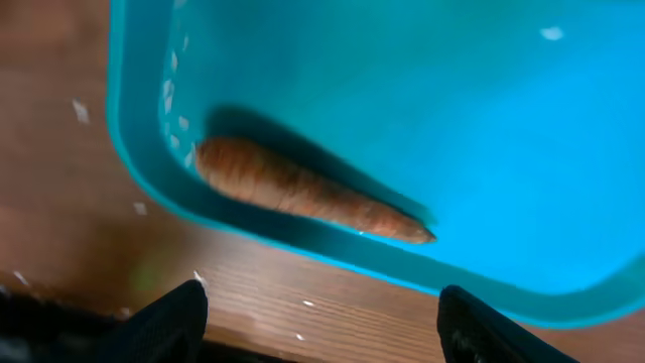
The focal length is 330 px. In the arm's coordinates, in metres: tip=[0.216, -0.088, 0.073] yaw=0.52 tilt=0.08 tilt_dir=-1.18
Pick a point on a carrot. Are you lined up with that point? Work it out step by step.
Carrot: pixel (301, 190)
Where the gripper would land: (323, 187)
Error right in the picture ≈ -0.009 m
Error up in the picture ≈ 0.001 m
Picture right, in the arm's axes = (cos(yaw), sin(yaw)) = (cos(0.52), sin(0.52)) = (0.868, 0.497)
Picture up, in the arm's axes = (-sin(yaw), cos(yaw)) = (-0.497, 0.868)
Move = error right × picture right + error up × picture up = -0.009 × (0.868, 0.497) + 0.001 × (-0.497, 0.868) = (-0.008, -0.004) m
Target = tip + move = (0.216, -0.088) + (-0.008, -0.004) = (0.208, -0.092) m
Length of the move = √((-0.008)² + (-0.004)²) = 0.009 m
Lined up (within 0.02 m)? 0.009 < 0.02, so yes
